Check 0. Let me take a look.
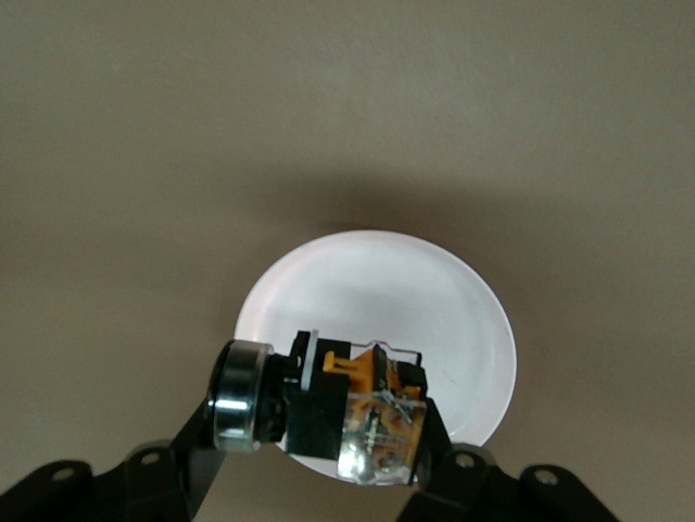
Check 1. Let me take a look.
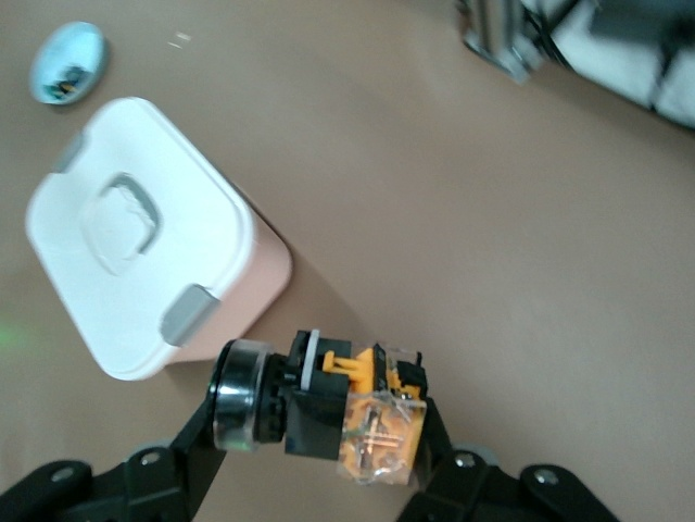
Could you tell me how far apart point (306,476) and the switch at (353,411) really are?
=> about 42.8 cm
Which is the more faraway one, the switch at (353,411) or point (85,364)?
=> point (85,364)
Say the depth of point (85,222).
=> about 50.0 cm
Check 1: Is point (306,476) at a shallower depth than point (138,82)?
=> yep
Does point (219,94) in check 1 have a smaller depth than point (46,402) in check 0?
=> nope
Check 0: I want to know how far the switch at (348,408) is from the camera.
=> about 12.2 cm
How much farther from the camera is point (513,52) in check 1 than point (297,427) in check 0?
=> 38.0 cm
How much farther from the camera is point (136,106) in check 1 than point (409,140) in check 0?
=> 25.9 cm
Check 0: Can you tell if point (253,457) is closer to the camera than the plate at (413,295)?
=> nope
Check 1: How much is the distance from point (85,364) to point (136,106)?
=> about 41.5 cm
